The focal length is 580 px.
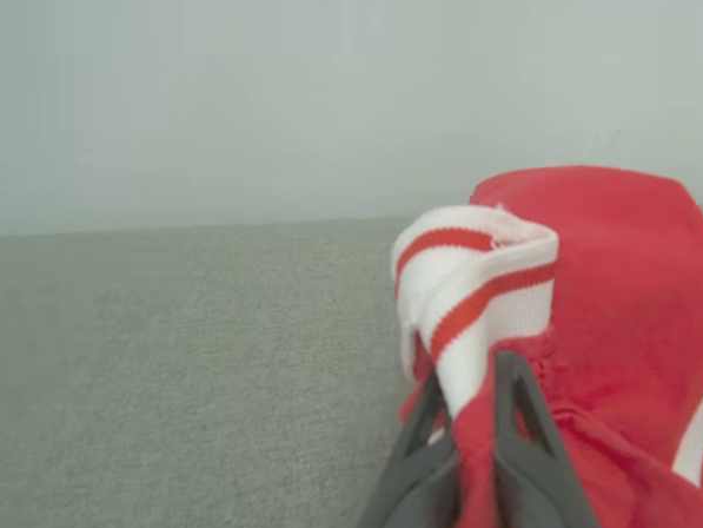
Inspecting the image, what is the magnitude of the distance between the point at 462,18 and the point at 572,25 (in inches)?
3.78

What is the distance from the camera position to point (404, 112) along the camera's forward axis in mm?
506

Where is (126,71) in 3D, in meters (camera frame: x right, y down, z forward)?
(-0.159, -0.138, 0.478)

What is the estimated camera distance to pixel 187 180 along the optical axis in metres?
0.520

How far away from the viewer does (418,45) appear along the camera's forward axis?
18.98 inches

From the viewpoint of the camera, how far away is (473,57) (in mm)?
489

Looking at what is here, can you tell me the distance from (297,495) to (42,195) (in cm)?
41.1

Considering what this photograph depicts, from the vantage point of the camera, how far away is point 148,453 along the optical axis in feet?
0.711

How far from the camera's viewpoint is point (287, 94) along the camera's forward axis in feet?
1.618

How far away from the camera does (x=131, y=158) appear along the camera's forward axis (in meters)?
0.508

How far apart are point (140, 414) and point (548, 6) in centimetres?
43.3

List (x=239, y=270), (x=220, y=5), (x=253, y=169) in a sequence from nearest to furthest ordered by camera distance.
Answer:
(x=239, y=270)
(x=220, y=5)
(x=253, y=169)

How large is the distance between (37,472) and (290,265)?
15.8 centimetres

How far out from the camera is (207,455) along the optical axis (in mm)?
213

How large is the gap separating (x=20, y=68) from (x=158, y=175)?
4.31 inches

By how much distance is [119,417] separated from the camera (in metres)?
0.234

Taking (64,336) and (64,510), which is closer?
(64,510)

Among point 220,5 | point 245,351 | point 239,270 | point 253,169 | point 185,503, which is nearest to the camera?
point 185,503

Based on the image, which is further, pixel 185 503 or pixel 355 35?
pixel 355 35

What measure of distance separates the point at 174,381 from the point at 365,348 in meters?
0.080

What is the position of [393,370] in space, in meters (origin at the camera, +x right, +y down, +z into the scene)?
(0.019, 0.046, 0.247)

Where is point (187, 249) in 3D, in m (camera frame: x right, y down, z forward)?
(-0.091, -0.007, 0.358)

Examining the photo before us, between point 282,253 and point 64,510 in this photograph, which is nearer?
point 64,510
